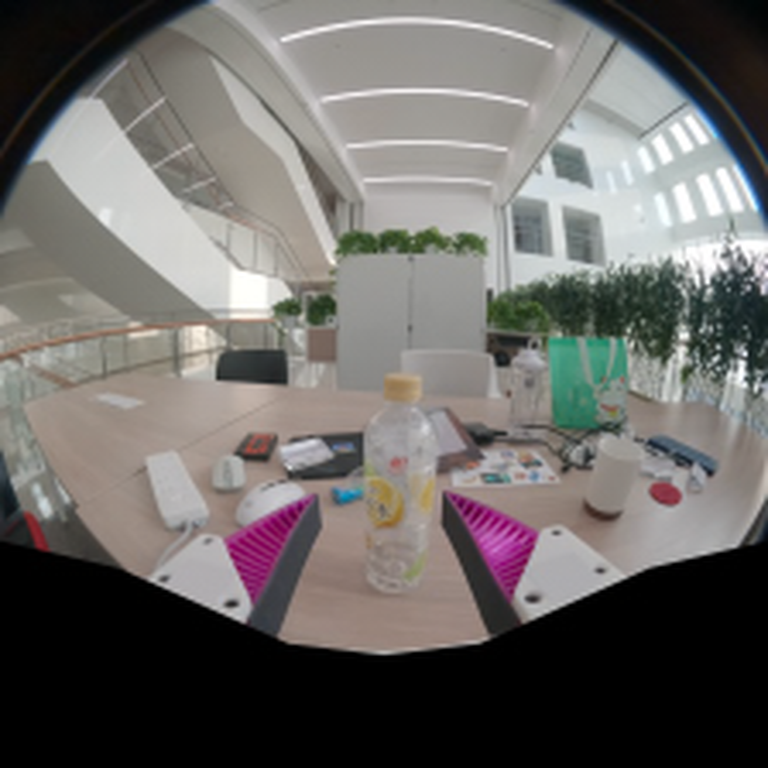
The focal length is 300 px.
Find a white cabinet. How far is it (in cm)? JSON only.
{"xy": [413, 317], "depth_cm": 309.7}
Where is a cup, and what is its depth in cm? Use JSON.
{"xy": [608, 492], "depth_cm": 32.1}
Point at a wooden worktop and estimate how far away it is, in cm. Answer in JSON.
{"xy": [378, 591], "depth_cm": 25.9}
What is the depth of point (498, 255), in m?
7.325
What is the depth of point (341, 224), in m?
8.190
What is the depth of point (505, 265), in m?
7.108
